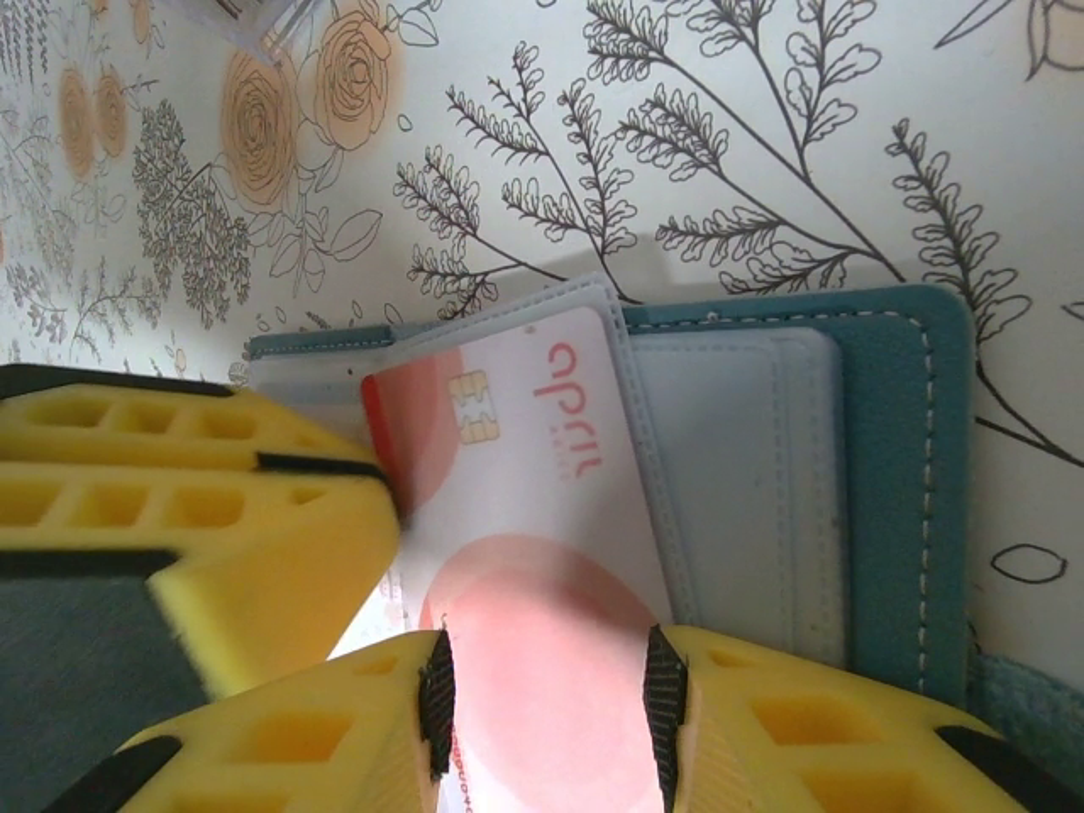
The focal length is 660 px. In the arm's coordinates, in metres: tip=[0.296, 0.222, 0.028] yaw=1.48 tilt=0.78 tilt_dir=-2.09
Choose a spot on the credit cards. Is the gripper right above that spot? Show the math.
Credit cards: at (525, 458)
Spot straight below the gripper: (594, 634)
Gap right in the image ≈ -0.011 m
Gap up in the image ≈ 0.026 m
Image right, in the arm's axes = (cos(yaw), sin(yaw)) = (cos(1.48), sin(1.48)) = (0.091, 0.996)
Image up, in the arm's axes = (-sin(yaw), cos(yaw)) = (-0.996, 0.091)
Move = gap right * image right + gap up * image up = -0.011 * (0.091, 0.996) + 0.026 * (-0.996, 0.091) = (-0.027, -0.009) m
New position = tip + move = (0.296, 0.222) + (-0.027, -0.009) = (0.269, 0.213) m
Length of the move = sqrt((-0.027)^2 + (-0.009)^2) = 0.028 m
Lined up (within 0.02 m)? 0.028 >= 0.02, so no
